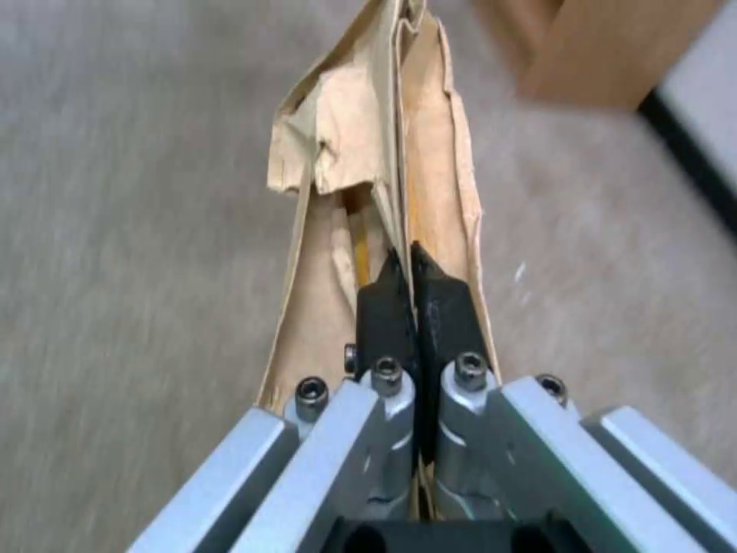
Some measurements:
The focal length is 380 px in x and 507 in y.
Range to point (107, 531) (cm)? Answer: 22.6
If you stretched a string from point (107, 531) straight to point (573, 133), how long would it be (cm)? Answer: 67.0
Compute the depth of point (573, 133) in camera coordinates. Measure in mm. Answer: 591
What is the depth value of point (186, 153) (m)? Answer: 0.356
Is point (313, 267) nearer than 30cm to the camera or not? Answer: Yes
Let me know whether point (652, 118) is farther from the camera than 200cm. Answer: No
